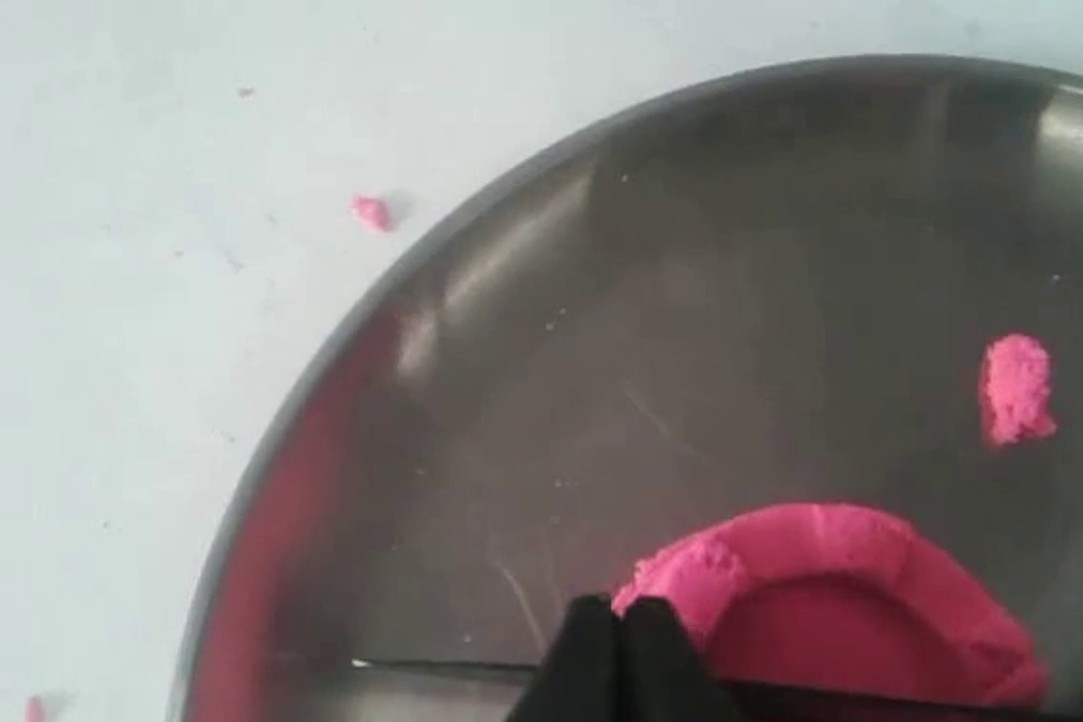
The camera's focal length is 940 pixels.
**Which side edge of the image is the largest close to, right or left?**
right

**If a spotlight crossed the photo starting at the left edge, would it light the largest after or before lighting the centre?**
after

